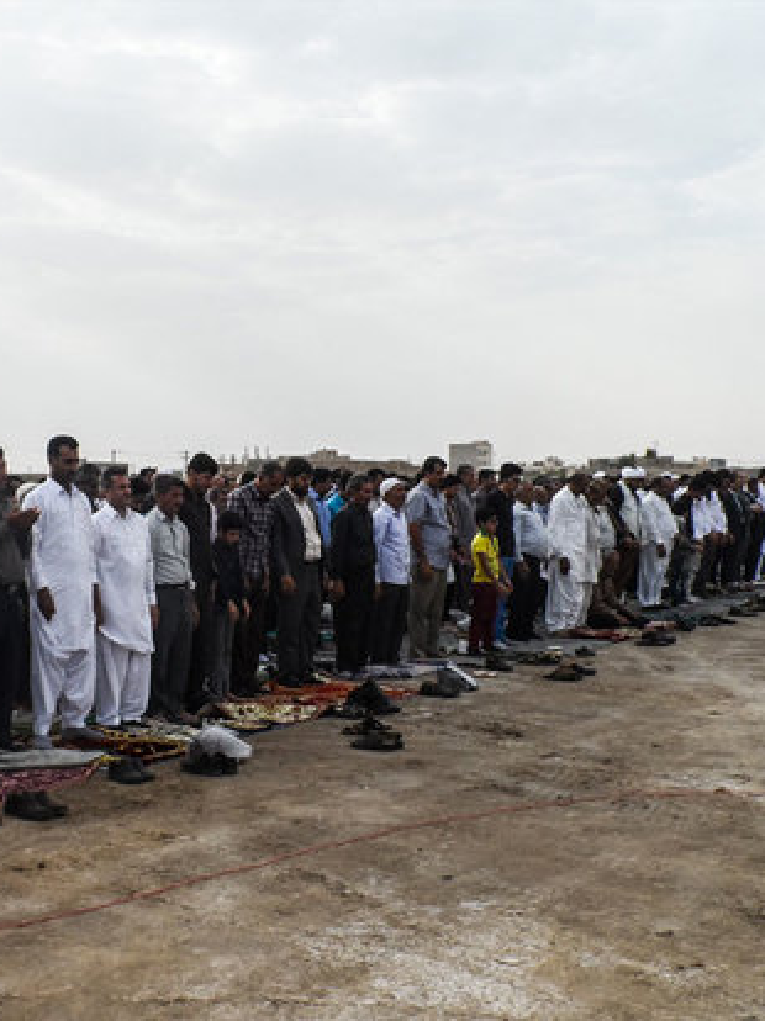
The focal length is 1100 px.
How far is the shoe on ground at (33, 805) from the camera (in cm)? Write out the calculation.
Edge pixels: (3, 806), (63, 806)
True size ≈ 29.3 cm
Size in the image = 63 − 3 = 60 px
Distance = focal length × true size ÷ size in the image = 1100 × 29.3 ÷ 60 = 537.2 cm
